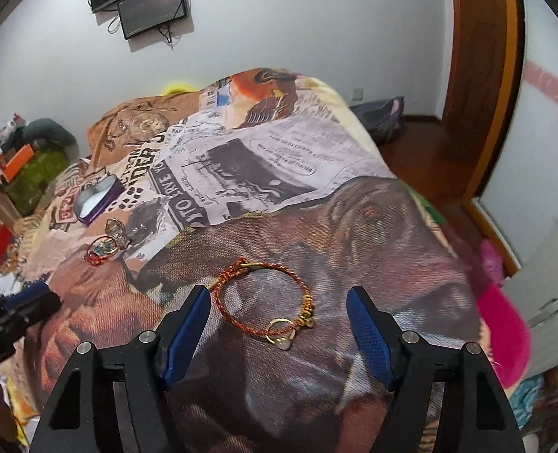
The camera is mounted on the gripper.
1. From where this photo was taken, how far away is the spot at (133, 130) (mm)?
554
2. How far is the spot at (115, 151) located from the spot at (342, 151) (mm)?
604
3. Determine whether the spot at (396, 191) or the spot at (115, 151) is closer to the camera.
spot at (396, 191)
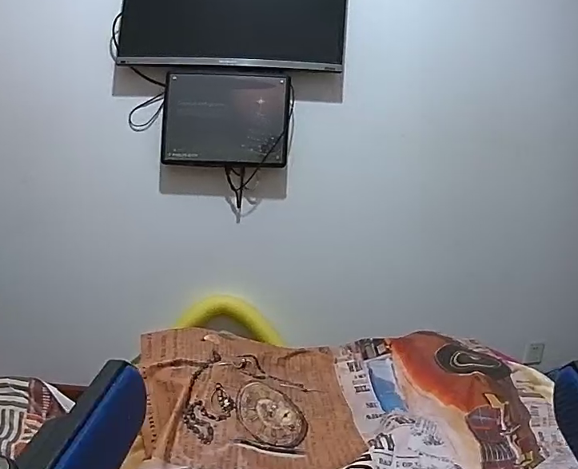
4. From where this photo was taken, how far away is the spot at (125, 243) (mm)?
1559
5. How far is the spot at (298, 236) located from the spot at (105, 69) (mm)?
854
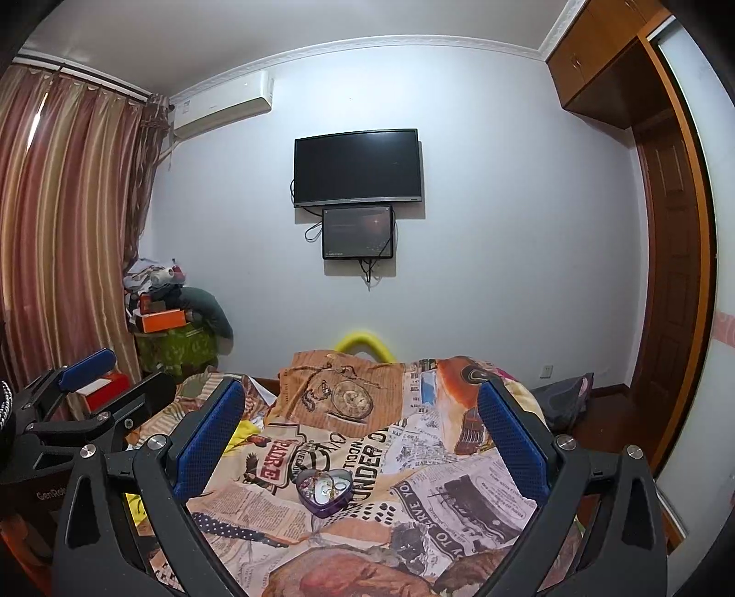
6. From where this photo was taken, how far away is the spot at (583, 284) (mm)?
1375
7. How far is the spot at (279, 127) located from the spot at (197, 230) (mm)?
904
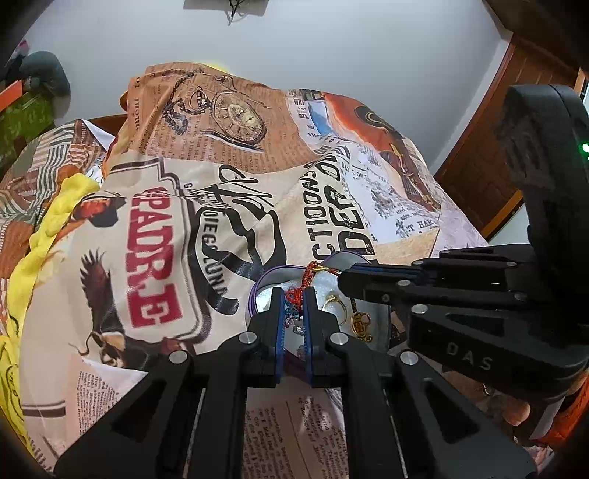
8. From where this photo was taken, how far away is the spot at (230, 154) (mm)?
342
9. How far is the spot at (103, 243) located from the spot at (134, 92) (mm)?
336
